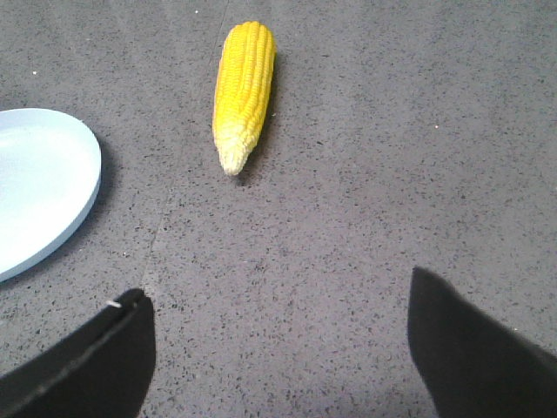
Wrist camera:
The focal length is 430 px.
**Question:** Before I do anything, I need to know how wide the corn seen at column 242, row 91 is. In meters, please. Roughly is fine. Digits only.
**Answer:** 0.05

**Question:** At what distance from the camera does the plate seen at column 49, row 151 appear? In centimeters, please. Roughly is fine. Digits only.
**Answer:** 39

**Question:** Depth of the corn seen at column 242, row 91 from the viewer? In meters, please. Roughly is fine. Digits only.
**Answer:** 0.37

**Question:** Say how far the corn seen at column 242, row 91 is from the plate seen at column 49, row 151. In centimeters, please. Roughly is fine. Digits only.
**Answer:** 18

